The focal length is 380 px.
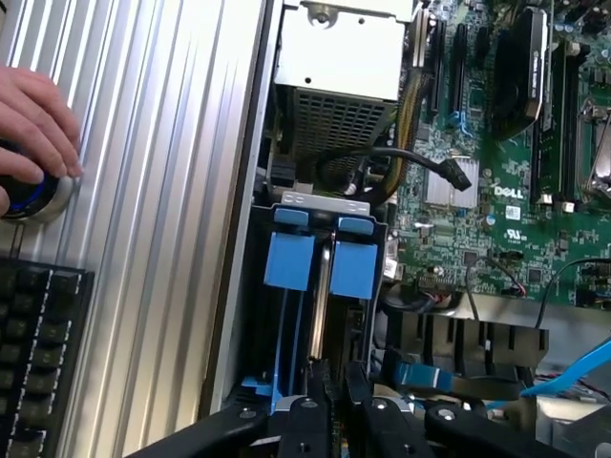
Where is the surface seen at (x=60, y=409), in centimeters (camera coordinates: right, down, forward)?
(-19.6, 14.2, 29.9)

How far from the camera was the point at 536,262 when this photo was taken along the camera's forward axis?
0.322 metres

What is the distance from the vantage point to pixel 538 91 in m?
0.268

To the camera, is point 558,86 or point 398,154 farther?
point 558,86

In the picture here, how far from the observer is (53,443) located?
29.7 centimetres

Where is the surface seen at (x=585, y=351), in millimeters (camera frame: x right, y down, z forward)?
(245, 103, 324)

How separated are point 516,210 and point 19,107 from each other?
1.359ft

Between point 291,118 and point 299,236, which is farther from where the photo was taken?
point 291,118

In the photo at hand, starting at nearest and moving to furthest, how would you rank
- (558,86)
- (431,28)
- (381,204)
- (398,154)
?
(398,154) → (381,204) → (558,86) → (431,28)

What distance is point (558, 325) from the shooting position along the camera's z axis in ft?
1.069

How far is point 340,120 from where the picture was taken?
0.210 meters

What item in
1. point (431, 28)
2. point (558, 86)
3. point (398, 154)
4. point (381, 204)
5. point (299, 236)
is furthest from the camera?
point (431, 28)

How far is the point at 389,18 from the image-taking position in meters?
0.188

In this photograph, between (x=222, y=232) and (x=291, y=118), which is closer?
(x=291, y=118)

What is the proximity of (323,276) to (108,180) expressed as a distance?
25.2 cm

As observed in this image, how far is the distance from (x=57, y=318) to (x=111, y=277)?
0.167 feet

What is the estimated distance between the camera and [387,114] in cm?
19.7

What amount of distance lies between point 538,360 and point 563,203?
14.6 centimetres

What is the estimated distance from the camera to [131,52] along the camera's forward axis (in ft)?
1.173

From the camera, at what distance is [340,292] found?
0.589ft

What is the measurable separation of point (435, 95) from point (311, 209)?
21.5cm

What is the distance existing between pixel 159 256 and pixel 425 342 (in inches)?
9.11

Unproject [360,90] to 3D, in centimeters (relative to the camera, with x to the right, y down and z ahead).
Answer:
(2.7, -7.0, 18.3)
